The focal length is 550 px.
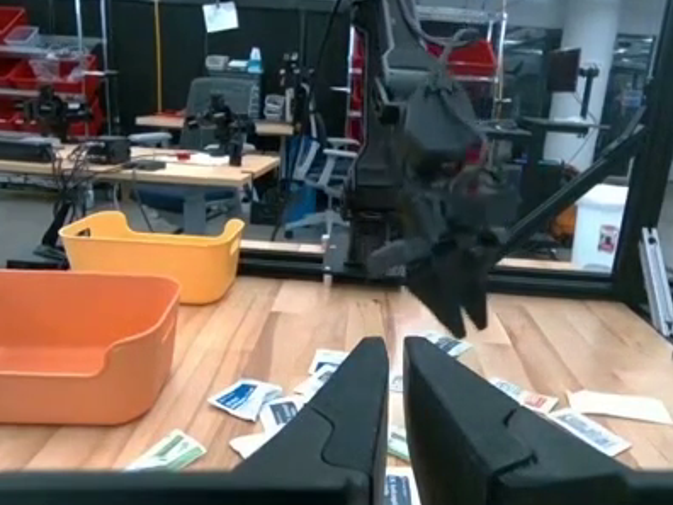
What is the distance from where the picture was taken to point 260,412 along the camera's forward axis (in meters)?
0.447

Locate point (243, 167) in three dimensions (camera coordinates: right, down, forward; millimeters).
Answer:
(-370, -339, 2226)

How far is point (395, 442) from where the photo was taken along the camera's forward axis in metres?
0.413

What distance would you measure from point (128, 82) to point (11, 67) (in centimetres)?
87.7

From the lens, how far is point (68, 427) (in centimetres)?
41.2

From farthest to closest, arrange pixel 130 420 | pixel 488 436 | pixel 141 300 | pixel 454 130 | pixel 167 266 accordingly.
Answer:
pixel 167 266
pixel 141 300
pixel 454 130
pixel 130 420
pixel 488 436

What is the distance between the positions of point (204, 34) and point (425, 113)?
4668 millimetres

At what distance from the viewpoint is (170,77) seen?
469.2 centimetres

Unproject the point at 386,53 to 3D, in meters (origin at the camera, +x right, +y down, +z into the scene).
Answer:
(0.053, -0.209, 0.583)

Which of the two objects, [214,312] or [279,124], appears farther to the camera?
[279,124]

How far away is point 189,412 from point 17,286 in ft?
0.694

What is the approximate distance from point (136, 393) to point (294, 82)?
4.498 metres

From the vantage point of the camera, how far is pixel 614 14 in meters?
4.122

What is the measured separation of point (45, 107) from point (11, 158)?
0.495 m

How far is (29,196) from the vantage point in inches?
164.51

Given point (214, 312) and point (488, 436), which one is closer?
point (488, 436)

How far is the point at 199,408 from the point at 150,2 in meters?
4.877

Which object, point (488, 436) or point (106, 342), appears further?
point (106, 342)

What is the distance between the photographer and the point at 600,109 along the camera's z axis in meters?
4.247

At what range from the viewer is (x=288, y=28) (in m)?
4.649

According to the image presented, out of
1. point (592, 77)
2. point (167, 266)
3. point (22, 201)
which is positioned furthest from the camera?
point (22, 201)

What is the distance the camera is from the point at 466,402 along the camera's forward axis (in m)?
0.075

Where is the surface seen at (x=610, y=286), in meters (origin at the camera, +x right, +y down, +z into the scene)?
(0.384, 0.048, 0.757)
